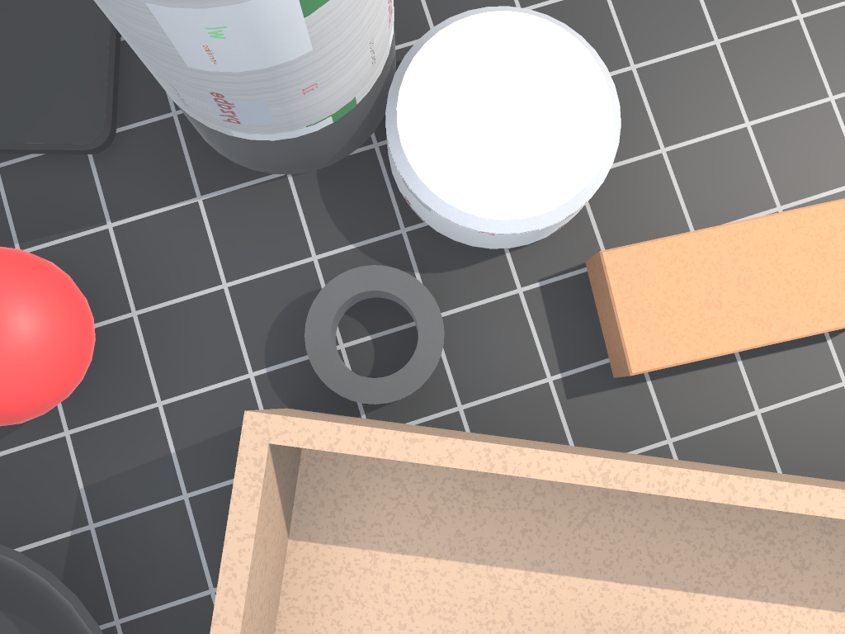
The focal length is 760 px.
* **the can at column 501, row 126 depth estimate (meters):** 0.270
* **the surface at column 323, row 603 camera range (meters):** 0.283
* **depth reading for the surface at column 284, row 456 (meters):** 0.249
